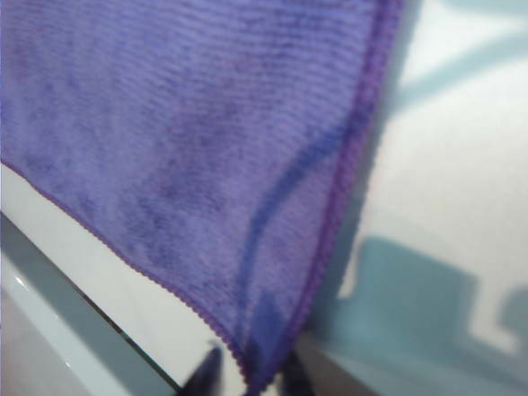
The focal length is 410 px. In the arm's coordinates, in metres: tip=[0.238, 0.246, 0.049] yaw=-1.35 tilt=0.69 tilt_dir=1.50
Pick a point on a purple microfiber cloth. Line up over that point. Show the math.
Purple microfiber cloth: at (189, 112)
Spot straight below the gripper: (282, 326)
Gap right in the image ≈ -0.026 m
Gap up in the image ≈ 0.051 m
Image right, in the arm's axes = (cos(yaw), sin(yaw)) = (cos(-1.35), sin(-1.35)) = (0.219, -0.976)
Image up, in the arm's axes = (-sin(yaw), cos(yaw)) = (0.976, 0.219)
Move = gap right × image right + gap up × image up = -0.026 × (0.219, -0.976) + 0.051 × (0.976, 0.219) = (0.044, 0.037) m
Goal = tip + move = (0.238, 0.246) + (0.044, 0.037) = (0.282, 0.283) m
Distance to move = √(0.044² + 0.037²) = 0.057 m
Lined up before moving (within 0.02 m)? 0.057 ≥ 0.02, so no
